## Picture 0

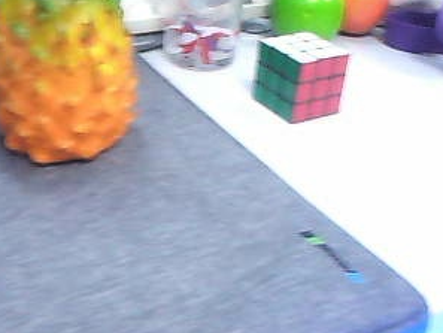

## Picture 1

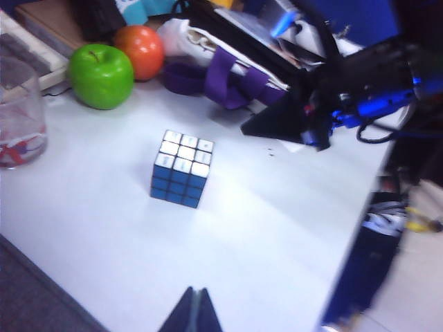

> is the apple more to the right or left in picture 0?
right
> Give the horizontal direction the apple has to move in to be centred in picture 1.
right
